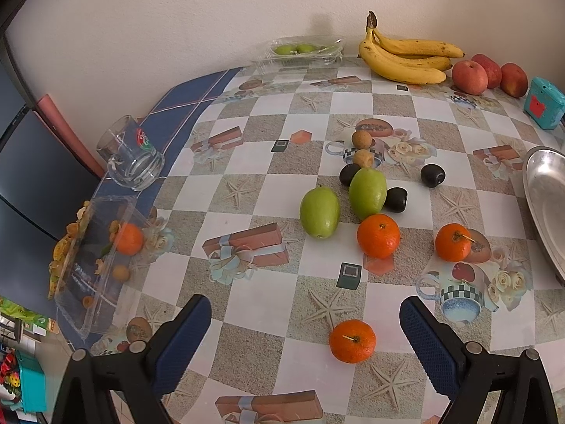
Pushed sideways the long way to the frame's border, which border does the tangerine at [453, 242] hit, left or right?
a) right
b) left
b

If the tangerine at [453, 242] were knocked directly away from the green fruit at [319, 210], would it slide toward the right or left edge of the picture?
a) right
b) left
a

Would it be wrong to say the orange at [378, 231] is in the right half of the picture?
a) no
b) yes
a

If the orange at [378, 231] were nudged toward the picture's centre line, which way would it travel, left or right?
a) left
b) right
a

